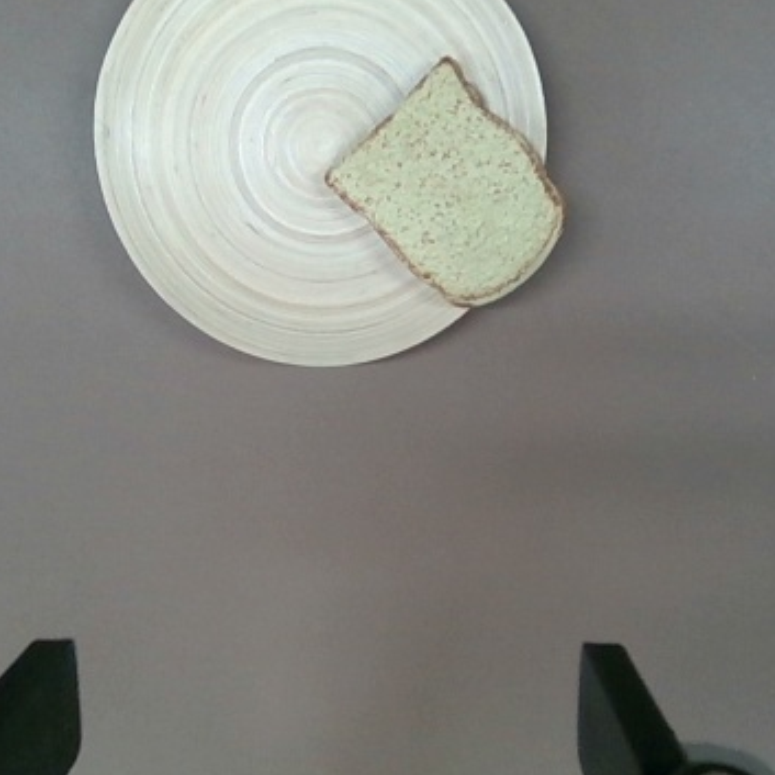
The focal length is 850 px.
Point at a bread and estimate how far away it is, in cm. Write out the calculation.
Position in the image: (446, 181)
Endpoints: (388, 119), (534, 270)
Size in pixels = sqrt((534 - 388)**2 + (270 - 119)**2) = 210 px
Physical size ~ 14.2 cm
Distance = focal length * physical size / size in pixels = 850 * 14.2 / 210 = 57.5 cm
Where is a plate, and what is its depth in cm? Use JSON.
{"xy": [299, 16], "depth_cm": 57.2}
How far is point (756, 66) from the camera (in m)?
0.588
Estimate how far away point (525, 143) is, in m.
0.545
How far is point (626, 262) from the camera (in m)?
0.613
